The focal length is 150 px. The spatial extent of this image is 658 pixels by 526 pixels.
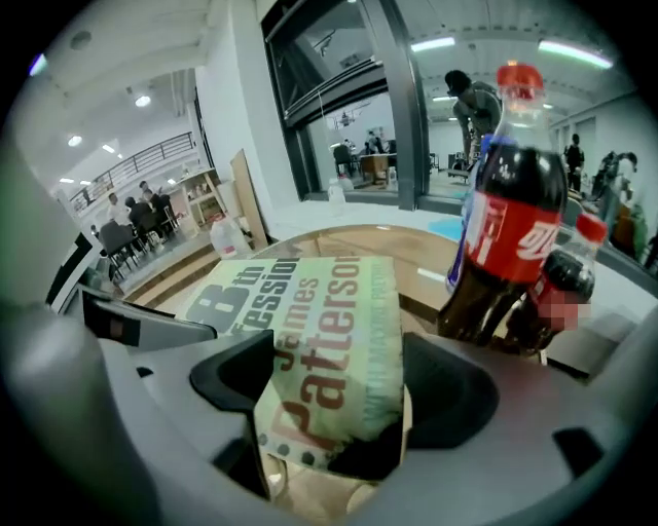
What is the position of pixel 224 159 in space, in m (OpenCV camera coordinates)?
(-1.462, -1.317, 1.584)

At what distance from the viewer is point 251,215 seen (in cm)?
158.4

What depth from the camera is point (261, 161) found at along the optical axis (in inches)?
37.45

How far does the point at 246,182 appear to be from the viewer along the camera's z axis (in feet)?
4.261

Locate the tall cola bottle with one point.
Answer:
(503, 226)

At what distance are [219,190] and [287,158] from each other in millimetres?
1307

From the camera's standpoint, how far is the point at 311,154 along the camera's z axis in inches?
45.16

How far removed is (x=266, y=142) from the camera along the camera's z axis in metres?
0.912

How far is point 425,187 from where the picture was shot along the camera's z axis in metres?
0.681

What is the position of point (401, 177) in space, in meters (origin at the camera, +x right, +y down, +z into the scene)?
(0.289, -0.354, 0.595)

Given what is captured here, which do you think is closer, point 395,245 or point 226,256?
point 395,245

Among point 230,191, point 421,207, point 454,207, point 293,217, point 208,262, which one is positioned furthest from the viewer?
point 230,191

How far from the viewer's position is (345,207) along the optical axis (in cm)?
90.1

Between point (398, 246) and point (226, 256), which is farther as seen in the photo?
point (226, 256)

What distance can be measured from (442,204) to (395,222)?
239 millimetres

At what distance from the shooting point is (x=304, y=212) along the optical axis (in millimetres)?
1016

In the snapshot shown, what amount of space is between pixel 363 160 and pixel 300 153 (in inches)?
110.46

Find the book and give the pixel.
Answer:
[307, 307]

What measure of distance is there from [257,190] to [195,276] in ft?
3.428
